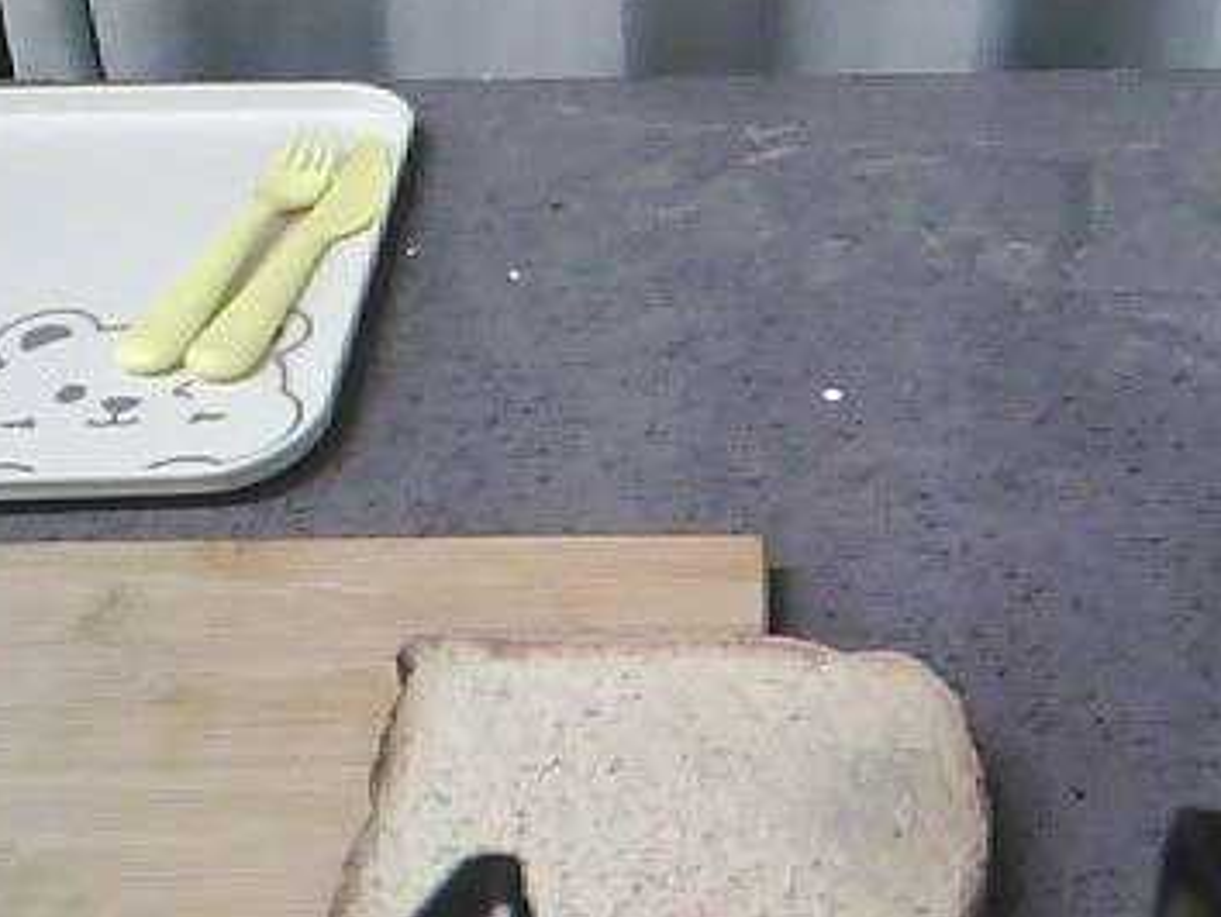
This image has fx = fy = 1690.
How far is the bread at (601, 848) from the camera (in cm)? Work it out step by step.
Physical size ≈ 13.5 cm
Edge pixels: (356, 848), (988, 848)
Size in the image = 988 - 356 = 632 px
Distance = focal length * physical size / size in the image = 1690 * 13.5 / 632 = 36.1 cm
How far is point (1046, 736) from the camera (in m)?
0.435
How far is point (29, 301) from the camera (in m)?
0.586
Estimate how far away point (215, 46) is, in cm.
75.2
